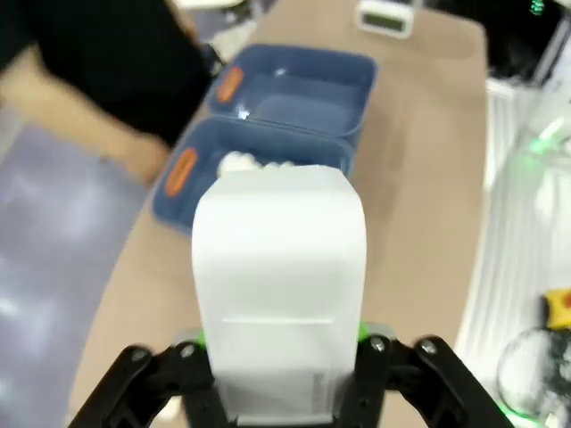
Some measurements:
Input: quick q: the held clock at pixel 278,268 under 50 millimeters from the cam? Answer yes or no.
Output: No
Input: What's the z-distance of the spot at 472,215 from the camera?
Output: 484 millimeters
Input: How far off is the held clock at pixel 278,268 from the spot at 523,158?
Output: 847 millimeters
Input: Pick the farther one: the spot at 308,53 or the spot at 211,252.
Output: The spot at 308,53
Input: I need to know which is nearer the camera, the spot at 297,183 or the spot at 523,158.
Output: The spot at 297,183
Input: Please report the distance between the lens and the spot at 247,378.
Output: 95 millimeters
